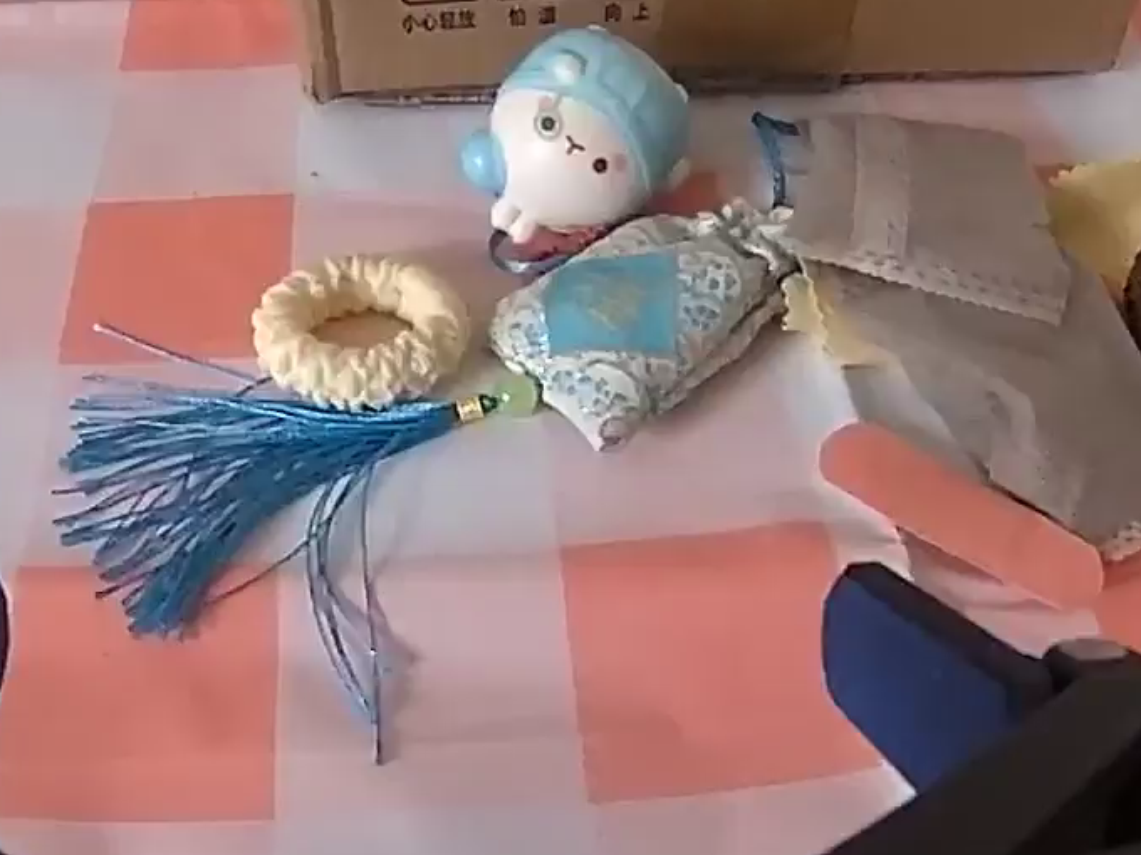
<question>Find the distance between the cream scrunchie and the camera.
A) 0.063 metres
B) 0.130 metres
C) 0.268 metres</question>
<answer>C)</answer>
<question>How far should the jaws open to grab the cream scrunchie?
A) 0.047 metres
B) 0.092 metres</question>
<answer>A)</answer>
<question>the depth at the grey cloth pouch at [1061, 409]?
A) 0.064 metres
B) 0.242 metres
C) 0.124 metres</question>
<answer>B)</answer>
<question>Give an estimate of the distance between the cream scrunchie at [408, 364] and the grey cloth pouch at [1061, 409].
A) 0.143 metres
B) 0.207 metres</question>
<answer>A)</answer>
